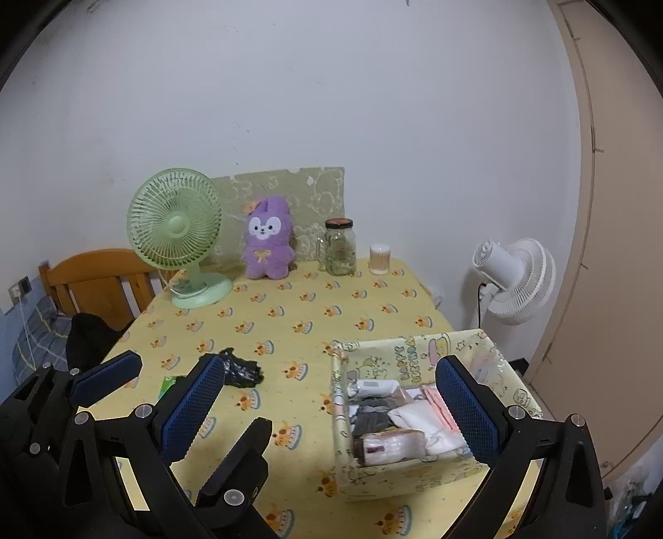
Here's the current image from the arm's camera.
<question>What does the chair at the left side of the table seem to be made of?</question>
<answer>The chair seems to be made of wood.</answer>
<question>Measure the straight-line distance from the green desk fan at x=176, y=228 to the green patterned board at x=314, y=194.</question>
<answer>15.5 inches</answer>
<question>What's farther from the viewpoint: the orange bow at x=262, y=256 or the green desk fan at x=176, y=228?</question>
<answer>The orange bow</answer>
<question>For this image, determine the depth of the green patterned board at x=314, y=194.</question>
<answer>27.1 inches</answer>
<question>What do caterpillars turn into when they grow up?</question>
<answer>Caterpillars turn into butterflies or moths.</answer>
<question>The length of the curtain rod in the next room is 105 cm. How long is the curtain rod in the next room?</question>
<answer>The curtain rod in the next room is 105 cm long.</answer>
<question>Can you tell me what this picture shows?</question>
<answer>It shows a table with a yellow patterned cloth, holding a green fan, a purple plush toy, a glass jar and an open box of assorted items, with a white fan off to the right and black gripper parts in the foreground.</answer>
